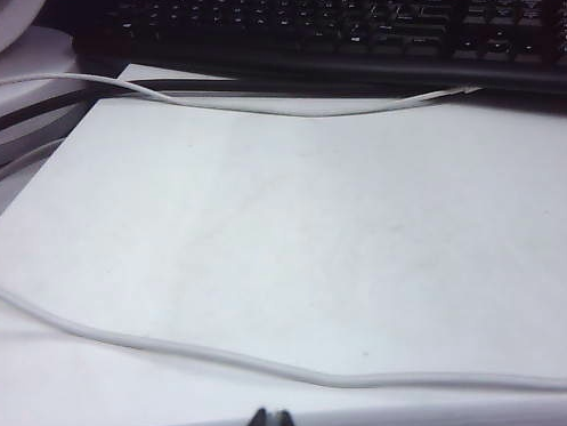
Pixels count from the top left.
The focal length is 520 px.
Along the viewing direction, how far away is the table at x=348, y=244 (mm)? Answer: 235
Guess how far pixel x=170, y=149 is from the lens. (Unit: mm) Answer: 311
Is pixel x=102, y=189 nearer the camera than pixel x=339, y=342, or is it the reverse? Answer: pixel x=339, y=342
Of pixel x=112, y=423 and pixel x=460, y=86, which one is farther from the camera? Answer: pixel x=460, y=86
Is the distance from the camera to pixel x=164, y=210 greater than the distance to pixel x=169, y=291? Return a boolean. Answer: True
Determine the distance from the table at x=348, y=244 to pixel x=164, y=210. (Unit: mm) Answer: 94
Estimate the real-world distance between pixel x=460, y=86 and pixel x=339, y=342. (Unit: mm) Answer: 217
